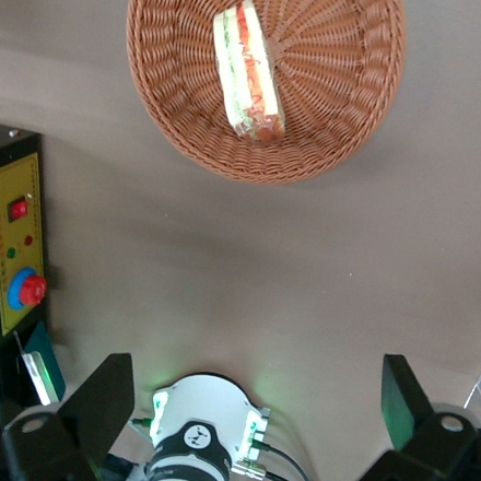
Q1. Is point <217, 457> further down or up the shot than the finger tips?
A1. down

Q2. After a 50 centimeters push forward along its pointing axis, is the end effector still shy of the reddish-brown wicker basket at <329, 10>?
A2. no

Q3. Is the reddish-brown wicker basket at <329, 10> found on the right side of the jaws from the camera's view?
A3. yes

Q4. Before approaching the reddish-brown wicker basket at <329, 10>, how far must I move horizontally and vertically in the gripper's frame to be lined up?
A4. 5.5 centimeters right, 23.5 centimeters up

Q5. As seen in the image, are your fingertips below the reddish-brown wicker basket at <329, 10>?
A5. yes

